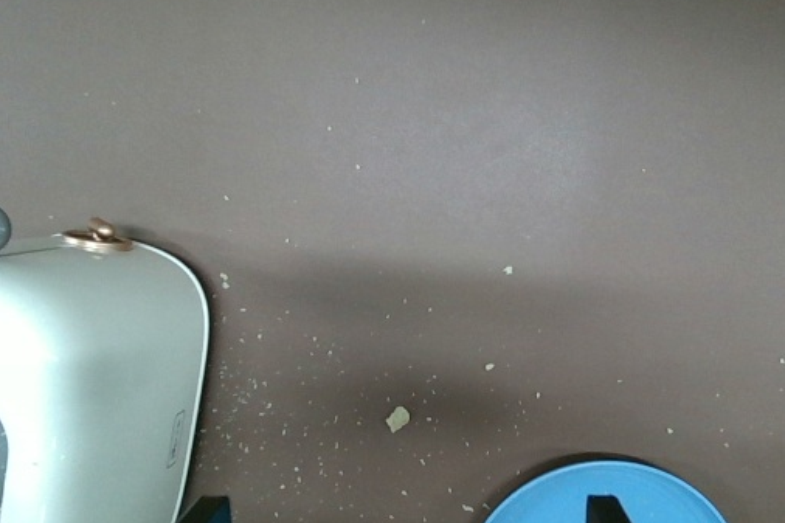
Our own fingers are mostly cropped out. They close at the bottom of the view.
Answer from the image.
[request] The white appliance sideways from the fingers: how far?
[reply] Left by 16.4 centimetres
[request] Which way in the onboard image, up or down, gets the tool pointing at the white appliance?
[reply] Up
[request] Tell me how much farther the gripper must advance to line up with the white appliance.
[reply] 11.9 centimetres
